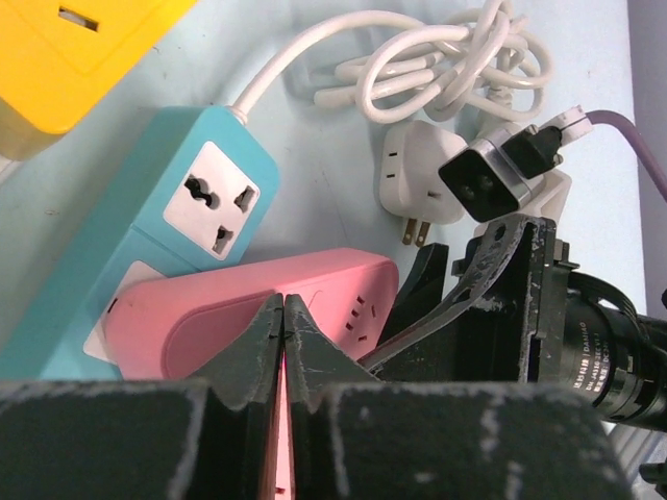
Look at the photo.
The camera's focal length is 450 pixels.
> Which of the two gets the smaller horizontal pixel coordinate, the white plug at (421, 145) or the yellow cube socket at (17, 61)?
the yellow cube socket
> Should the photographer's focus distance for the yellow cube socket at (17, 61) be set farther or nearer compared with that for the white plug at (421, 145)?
nearer
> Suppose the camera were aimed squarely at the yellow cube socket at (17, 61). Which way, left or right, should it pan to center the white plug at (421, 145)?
right
